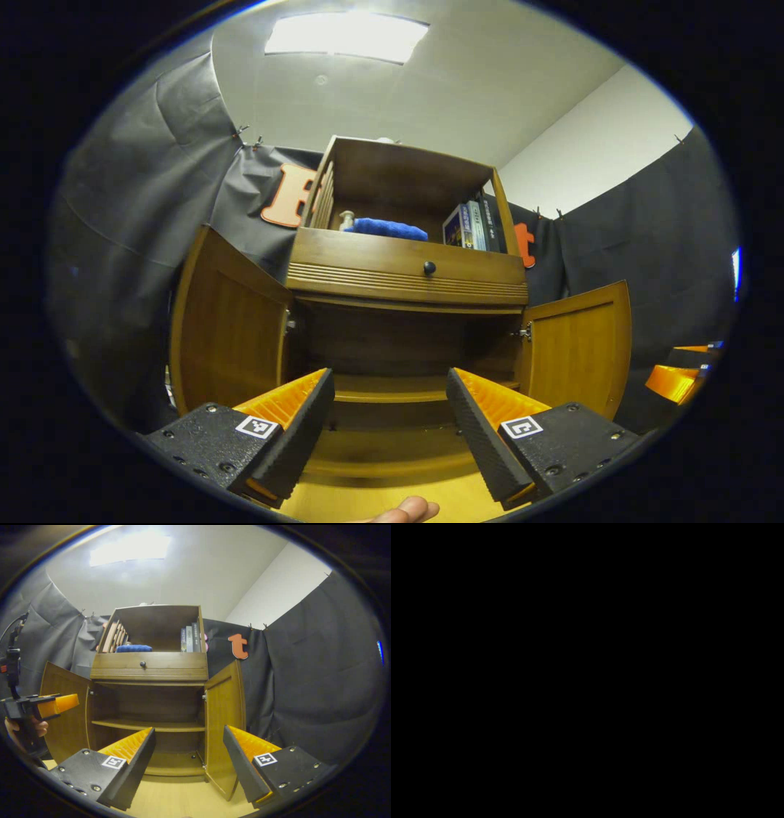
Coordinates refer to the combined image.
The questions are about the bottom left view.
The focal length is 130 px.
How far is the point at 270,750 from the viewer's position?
8.4cm

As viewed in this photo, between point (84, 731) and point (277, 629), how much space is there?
178.2 centimetres

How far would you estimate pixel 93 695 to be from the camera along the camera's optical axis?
1.586ft

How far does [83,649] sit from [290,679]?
1826 mm

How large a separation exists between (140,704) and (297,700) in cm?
122.1

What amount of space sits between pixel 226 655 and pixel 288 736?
1029 mm

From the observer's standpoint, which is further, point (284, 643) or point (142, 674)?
point (284, 643)

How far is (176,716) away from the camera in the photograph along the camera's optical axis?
0.869m

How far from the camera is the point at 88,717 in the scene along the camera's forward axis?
40.5 centimetres

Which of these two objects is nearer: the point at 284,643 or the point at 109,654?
the point at 109,654

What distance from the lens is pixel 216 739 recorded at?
405 mm

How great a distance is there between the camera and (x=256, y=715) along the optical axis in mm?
1021

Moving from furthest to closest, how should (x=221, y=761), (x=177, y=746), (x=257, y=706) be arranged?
(x=257, y=706) → (x=177, y=746) → (x=221, y=761)

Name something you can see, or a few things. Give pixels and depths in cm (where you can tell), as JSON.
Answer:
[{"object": "shelf", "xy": [148, 725]}, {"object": "wooden shoe cabinet", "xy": [148, 667], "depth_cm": 55.6}]

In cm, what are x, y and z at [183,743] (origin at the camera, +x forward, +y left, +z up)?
(78.1, 8.0, -57.2)

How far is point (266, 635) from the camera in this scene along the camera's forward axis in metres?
1.312

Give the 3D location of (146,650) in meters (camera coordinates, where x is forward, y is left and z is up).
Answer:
(0.620, 0.248, 0.123)

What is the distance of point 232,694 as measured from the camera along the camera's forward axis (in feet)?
1.025
